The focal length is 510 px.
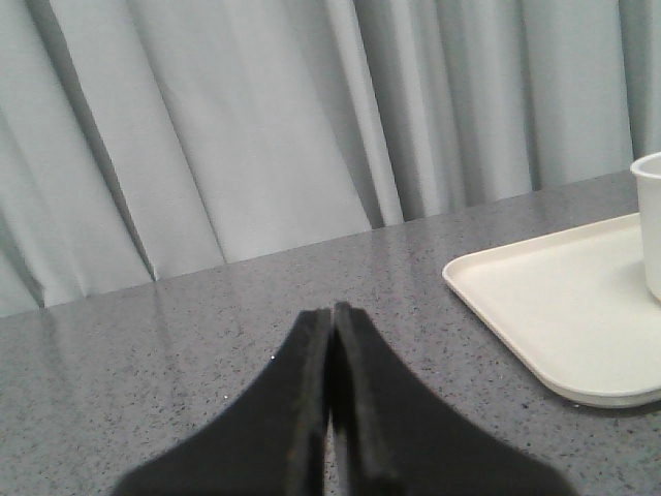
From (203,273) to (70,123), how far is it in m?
0.227

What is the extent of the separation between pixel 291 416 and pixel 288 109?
56.3 cm

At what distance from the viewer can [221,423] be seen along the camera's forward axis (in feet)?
0.223

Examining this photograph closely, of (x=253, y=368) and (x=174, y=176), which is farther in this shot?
(x=174, y=176)

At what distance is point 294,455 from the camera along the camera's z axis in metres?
0.061

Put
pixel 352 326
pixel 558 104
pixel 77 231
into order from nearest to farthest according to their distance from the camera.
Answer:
pixel 352 326 → pixel 77 231 → pixel 558 104

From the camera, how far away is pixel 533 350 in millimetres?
304

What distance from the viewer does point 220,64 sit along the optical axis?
0.596 metres

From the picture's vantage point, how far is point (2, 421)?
37.2 centimetres

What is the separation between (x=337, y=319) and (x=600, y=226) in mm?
413

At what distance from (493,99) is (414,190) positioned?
0.148 m

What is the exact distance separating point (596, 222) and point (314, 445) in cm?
50.0

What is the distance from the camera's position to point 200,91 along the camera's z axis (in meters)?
0.603

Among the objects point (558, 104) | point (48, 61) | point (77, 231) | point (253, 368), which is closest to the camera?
point (253, 368)

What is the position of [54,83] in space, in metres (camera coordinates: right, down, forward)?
(-0.308, -0.158, 0.568)

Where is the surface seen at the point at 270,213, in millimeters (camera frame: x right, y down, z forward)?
(-77, -15, 636)

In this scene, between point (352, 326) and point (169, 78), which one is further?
point (169, 78)

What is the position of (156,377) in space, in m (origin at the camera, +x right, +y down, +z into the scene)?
(-0.132, 0.115, 0.385)

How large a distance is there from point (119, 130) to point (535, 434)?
0.515 meters

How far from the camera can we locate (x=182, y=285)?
1.933 feet

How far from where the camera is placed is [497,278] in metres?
0.413

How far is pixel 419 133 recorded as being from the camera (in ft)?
2.107
